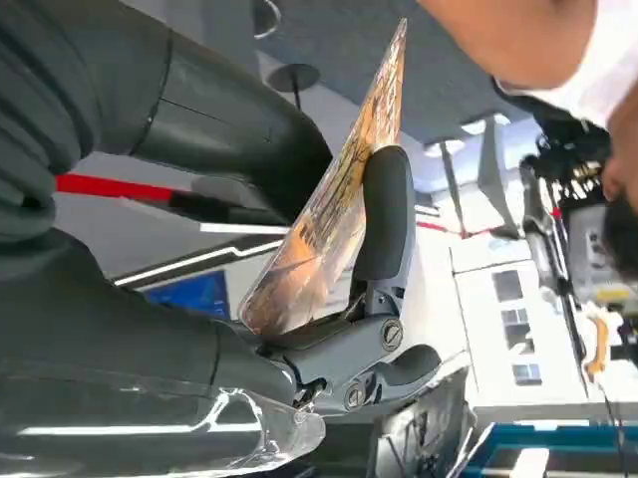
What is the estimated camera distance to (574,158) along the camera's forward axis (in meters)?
1.545

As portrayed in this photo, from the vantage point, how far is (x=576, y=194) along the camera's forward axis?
5.193ft

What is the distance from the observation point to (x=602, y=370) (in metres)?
1.388

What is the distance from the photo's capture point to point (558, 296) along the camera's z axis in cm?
162.6

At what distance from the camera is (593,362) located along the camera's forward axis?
55.36 inches

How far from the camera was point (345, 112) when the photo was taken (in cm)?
279.5

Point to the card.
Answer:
[331,214]
